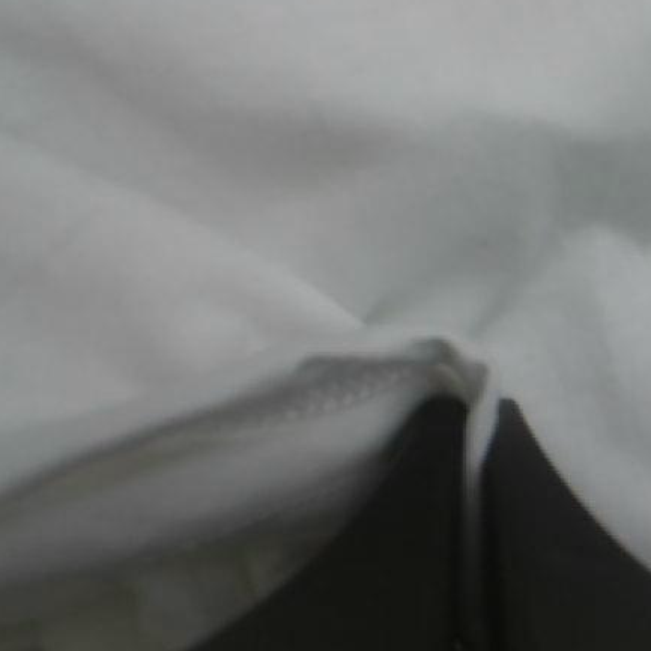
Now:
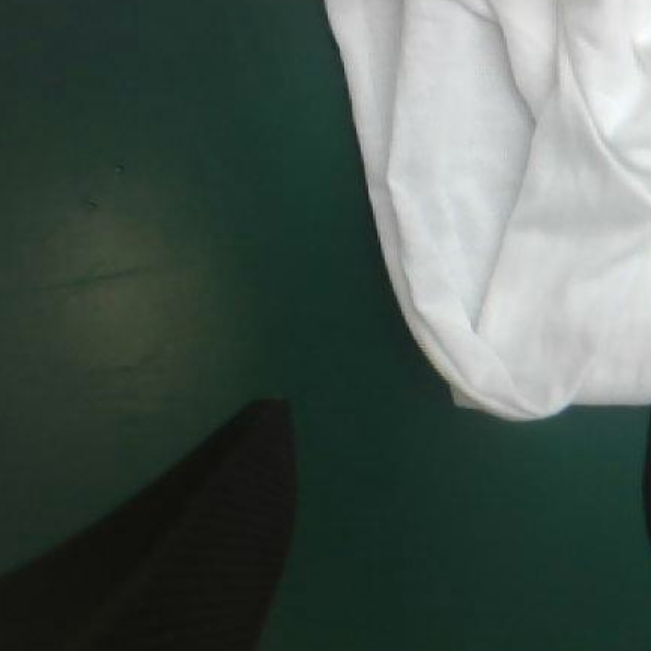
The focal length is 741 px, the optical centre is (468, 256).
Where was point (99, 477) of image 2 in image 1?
out of view
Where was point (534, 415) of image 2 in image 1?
out of view
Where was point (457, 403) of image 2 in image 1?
out of view
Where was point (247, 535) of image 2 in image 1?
on the gripper
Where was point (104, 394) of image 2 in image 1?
out of view
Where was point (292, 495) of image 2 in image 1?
on the gripper
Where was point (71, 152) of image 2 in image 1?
out of view
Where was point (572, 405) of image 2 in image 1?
out of view
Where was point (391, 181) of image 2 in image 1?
out of view
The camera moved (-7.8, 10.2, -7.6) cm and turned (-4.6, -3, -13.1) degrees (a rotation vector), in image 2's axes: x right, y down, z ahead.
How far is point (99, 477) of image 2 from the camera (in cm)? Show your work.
Match in image 1: out of view, so can't triangulate
Estimated depth ~ 23.3 cm
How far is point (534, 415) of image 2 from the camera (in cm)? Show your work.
Match in image 1: out of view, so can't triangulate
Estimated depth ~ 22.3 cm
